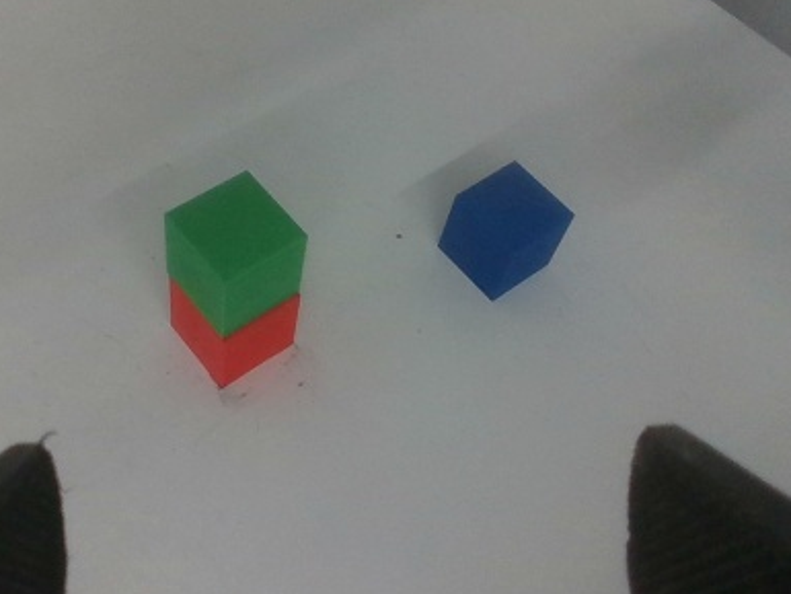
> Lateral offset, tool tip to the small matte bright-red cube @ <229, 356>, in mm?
Left 48 mm.
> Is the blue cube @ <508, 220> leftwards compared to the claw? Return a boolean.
False
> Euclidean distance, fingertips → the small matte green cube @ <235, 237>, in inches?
13.1 in.
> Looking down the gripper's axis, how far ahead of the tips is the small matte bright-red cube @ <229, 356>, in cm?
33.8 cm.
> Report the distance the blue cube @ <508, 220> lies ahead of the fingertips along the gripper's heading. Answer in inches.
16.0 in.
